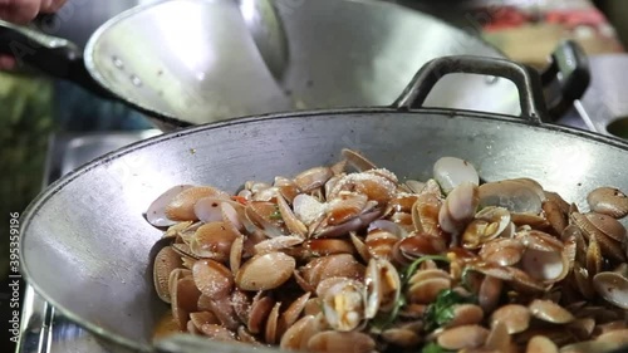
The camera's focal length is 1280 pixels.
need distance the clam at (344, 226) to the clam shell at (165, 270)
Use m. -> Somewhere around 0.116 metres.
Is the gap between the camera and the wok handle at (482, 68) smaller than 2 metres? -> yes
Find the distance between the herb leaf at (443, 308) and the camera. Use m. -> Estimated at 0.714 metres.
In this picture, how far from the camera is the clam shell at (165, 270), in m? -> It's roughly 0.795 metres from the lens.
